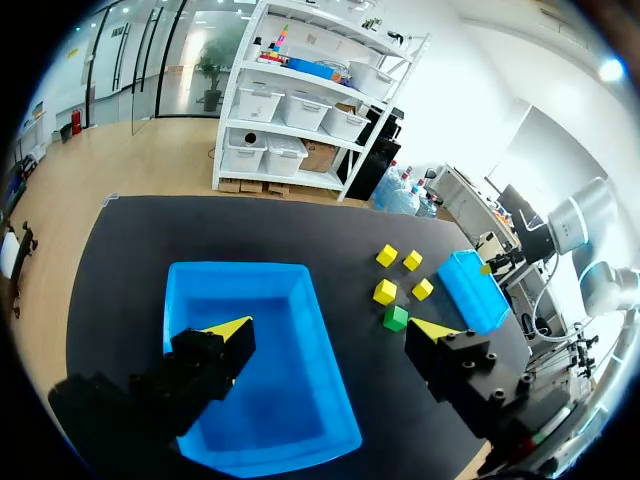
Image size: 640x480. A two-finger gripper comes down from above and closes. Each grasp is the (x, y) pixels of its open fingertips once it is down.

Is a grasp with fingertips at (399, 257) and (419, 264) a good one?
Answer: Yes

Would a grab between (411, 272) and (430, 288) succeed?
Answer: No

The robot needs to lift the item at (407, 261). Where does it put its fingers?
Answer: [[401, 255], [418, 269]]

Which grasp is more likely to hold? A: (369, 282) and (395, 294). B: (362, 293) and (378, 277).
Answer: A

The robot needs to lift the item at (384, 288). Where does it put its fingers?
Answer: [[370, 287], [393, 301]]

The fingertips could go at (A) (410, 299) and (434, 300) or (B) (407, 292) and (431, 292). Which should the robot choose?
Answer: B

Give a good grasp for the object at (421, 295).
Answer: [[411, 283], [427, 299]]

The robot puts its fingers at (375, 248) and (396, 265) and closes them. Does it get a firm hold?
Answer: Yes

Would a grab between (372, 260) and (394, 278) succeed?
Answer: No

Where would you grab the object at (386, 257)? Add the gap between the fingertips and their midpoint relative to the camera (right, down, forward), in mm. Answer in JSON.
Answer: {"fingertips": [[375, 250], [393, 265]], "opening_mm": 52, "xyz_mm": [117, 30, 440]}

